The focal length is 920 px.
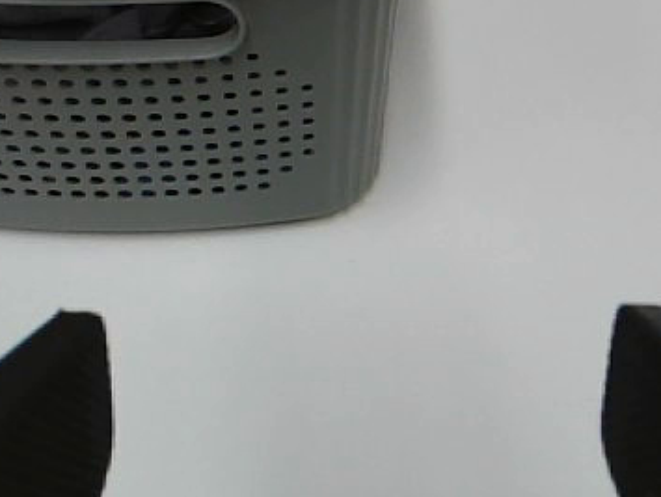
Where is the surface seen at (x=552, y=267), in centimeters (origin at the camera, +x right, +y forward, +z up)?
(10.4, 43.4, -0.9)

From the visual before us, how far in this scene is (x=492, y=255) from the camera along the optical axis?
43.7 centimetres

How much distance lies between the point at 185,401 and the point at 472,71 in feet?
0.798

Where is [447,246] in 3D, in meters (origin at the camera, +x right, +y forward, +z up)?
(0.056, 0.440, 0.001)

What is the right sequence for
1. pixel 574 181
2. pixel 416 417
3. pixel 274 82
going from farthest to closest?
1. pixel 574 181
2. pixel 416 417
3. pixel 274 82

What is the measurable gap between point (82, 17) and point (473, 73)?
0.214 metres

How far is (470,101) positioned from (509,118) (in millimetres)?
24

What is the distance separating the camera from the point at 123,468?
380 millimetres

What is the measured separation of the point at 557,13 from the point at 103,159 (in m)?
0.297

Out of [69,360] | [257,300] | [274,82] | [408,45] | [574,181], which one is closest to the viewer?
[69,360]

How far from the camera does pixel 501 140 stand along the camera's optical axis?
48.1 cm

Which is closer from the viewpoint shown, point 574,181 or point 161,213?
point 161,213

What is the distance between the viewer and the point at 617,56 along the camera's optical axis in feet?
1.698

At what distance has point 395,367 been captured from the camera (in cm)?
40.4

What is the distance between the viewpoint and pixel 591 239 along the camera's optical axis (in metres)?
0.443

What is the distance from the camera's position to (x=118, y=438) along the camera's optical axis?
0.387 metres

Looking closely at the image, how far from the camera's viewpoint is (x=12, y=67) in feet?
1.123

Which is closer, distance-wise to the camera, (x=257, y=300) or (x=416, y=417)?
(x=416, y=417)

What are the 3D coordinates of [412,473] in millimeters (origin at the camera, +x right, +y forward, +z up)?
(33, 377, -88)

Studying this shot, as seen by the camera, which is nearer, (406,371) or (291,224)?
(406,371)

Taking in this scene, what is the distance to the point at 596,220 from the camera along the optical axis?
0.449 meters

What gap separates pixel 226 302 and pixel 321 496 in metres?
0.098

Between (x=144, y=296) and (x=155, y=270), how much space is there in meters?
0.014
